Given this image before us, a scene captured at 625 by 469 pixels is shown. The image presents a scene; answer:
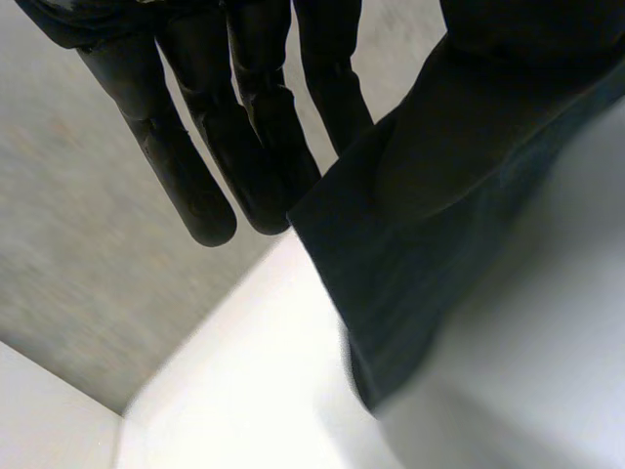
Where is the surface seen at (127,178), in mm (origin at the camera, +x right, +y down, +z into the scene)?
(-332, -106, 681)

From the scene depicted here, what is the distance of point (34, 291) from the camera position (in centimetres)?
64.6

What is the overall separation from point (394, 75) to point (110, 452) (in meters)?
0.901

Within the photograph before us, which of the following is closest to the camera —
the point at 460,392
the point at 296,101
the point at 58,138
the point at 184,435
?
the point at 460,392

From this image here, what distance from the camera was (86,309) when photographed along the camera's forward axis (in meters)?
0.678

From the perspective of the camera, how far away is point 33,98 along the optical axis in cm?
61.6

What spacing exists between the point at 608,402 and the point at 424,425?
10.6 centimetres

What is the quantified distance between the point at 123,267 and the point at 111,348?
152 mm

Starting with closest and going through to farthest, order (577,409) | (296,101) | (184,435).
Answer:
(577,409)
(184,435)
(296,101)

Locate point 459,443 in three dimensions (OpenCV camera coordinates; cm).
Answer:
(8.8, 12.4, 23.0)

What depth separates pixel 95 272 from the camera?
0.677 m

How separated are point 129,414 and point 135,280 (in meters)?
0.237

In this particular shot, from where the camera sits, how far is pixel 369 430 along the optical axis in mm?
283

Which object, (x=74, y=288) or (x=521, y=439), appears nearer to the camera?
(x=521, y=439)

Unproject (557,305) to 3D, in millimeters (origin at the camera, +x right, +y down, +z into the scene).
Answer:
(158, 44, 246)

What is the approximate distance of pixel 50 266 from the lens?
650 millimetres

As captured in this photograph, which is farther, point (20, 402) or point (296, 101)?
point (296, 101)

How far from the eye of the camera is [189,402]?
0.537 meters

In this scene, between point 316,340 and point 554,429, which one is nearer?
point 554,429

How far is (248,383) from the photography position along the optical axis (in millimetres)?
456

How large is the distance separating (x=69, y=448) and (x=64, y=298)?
246 mm

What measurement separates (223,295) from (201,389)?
24.9 cm

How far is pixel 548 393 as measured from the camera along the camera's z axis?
0.700ft
